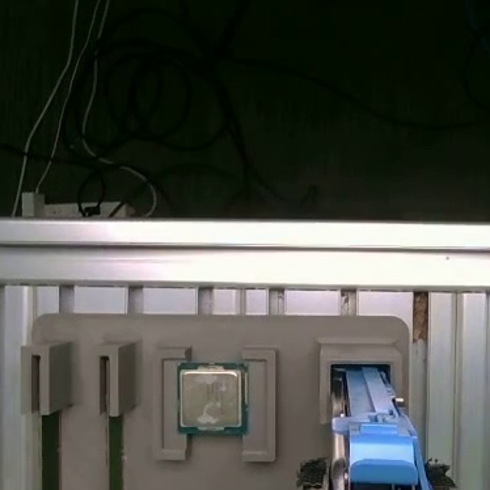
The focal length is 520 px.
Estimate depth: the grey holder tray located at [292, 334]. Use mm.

280 millimetres

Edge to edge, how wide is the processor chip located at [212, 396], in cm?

3.6 centimetres

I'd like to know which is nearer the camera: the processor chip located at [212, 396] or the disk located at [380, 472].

the disk

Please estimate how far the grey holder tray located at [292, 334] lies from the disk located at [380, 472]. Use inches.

5.9 inches

